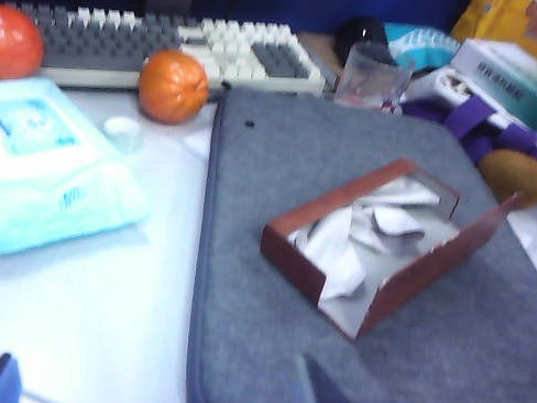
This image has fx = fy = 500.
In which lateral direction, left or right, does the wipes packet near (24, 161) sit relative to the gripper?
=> left
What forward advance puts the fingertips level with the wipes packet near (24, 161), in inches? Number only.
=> 10.4
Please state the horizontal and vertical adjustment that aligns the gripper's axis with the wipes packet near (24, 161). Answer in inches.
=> 5.1 to the left, 4.1 down
